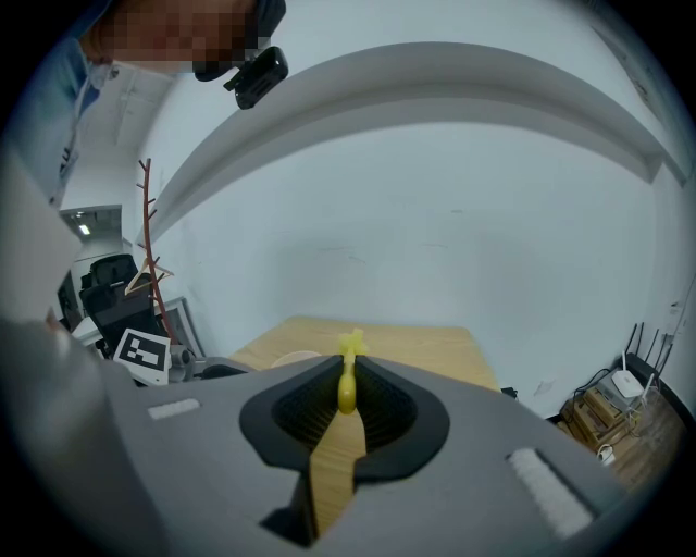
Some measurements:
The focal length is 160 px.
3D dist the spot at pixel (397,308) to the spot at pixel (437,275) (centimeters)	15.1
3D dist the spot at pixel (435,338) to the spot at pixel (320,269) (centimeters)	39.8
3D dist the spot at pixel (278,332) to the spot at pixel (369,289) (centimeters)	30.9
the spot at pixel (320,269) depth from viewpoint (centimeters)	52.8
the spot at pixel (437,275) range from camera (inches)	16.6
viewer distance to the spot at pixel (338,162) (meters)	0.424
